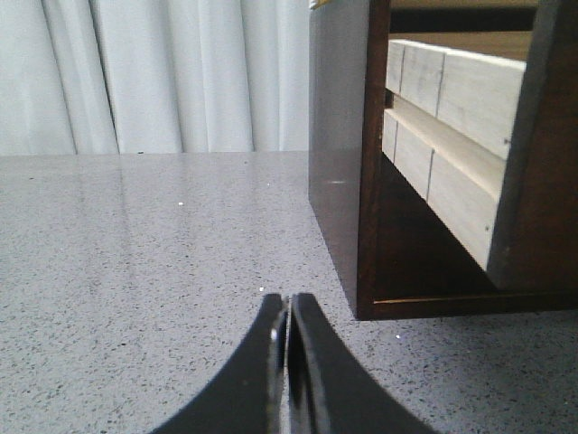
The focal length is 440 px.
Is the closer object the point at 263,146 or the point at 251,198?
the point at 251,198

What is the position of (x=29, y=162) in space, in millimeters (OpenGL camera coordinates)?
(-408, 58, -705)

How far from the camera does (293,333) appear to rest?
0.308 feet

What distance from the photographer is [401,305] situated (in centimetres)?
29.5

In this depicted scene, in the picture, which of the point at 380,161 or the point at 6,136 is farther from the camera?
the point at 6,136

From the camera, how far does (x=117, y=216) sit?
1.583ft

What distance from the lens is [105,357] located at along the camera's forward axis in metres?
0.267

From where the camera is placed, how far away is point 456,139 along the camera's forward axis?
0.167 m

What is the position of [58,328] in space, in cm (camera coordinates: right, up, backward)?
(-15.1, -8.5, -29.4)

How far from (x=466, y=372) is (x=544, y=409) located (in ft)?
0.131

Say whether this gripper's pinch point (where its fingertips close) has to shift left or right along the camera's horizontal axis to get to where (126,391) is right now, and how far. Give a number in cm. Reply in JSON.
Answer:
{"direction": "left", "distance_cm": 8.7}

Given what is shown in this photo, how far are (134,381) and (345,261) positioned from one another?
156 millimetres

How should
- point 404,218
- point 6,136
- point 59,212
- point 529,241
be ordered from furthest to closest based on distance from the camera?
1. point 6,136
2. point 59,212
3. point 404,218
4. point 529,241

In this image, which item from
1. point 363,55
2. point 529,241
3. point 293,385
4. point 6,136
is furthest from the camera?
point 6,136

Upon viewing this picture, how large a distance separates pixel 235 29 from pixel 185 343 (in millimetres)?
552

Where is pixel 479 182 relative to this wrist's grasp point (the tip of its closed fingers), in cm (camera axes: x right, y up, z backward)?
(6.0, 3.8, -2.5)

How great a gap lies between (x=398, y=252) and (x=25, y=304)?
265 millimetres

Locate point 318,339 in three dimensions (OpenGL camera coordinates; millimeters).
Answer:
(6, -28, -88)

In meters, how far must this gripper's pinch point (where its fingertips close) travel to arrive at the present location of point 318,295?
0.217

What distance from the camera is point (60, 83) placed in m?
0.717

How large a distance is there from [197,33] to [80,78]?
0.650 feet

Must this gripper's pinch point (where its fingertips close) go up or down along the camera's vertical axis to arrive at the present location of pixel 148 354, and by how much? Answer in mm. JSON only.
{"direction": "down", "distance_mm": 60}

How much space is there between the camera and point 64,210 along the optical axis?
0.506 m

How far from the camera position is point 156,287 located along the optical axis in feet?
1.120

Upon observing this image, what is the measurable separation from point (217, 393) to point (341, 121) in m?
0.261

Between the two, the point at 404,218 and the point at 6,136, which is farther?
the point at 6,136

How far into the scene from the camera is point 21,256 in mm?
396
